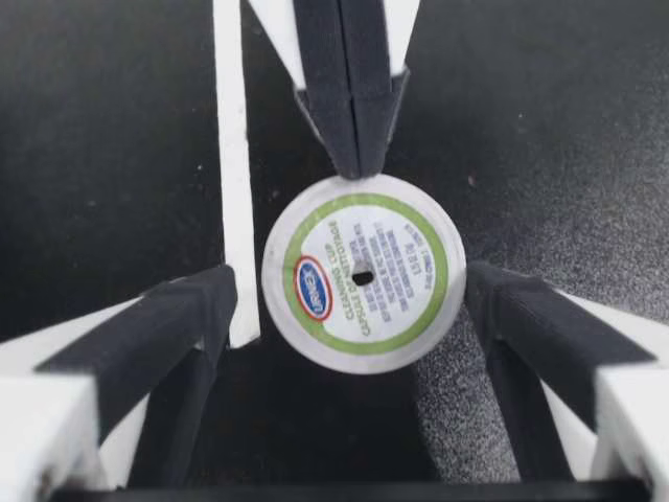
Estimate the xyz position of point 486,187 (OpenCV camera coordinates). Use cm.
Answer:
(4.1, -1.9, 20.8)

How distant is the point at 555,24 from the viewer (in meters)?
0.224

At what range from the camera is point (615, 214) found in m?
0.206

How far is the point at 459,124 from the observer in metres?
0.214

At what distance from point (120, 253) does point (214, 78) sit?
6.5 centimetres

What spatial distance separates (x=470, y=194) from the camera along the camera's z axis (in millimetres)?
208

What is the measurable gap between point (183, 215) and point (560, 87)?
12.8 centimetres

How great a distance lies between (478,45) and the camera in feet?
0.727

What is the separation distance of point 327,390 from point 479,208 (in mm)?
72

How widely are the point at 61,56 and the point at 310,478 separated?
0.519 ft

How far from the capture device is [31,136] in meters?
0.214

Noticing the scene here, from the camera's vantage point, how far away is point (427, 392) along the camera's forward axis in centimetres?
19.1

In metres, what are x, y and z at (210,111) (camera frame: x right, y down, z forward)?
(-0.047, -0.044, 0.216)

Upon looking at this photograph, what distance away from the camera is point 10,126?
21.5 centimetres

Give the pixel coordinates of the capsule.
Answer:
[363,275]

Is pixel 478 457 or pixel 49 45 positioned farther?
pixel 49 45
